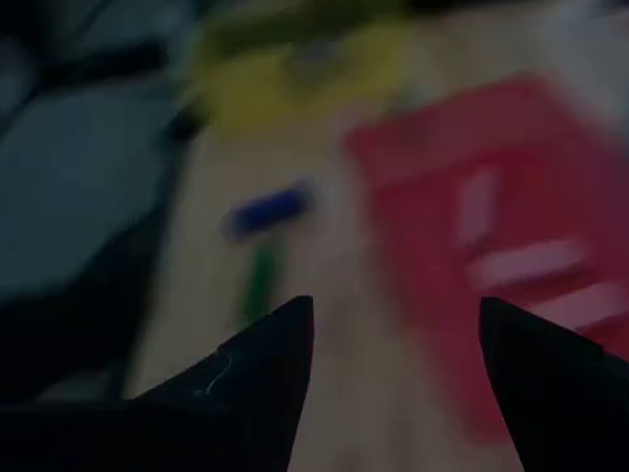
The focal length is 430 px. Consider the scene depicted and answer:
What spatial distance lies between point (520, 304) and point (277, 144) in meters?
0.304

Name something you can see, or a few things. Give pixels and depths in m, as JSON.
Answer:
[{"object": "blue block", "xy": [270, 210], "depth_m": 0.387}, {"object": "green block", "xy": [257, 277], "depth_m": 0.354}]

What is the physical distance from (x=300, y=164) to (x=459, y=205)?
0.170 m

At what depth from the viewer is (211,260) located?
387 millimetres

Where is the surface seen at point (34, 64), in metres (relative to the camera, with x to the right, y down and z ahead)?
(-0.404, -0.249, 0.661)

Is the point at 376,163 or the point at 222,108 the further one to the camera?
the point at 222,108

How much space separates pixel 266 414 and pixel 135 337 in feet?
1.029

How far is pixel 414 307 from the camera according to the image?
1.010ft

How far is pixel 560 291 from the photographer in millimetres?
284

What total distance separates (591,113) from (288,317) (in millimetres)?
435

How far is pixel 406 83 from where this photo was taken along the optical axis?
49.4 centimetres

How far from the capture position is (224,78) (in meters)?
0.481

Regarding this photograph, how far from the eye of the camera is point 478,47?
20.08 inches

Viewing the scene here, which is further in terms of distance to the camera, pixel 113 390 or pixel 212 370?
pixel 113 390

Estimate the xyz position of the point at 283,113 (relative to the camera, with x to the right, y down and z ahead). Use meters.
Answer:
(-0.035, -0.145, 0.510)

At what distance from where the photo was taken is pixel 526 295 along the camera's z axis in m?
0.288

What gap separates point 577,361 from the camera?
2.55 inches
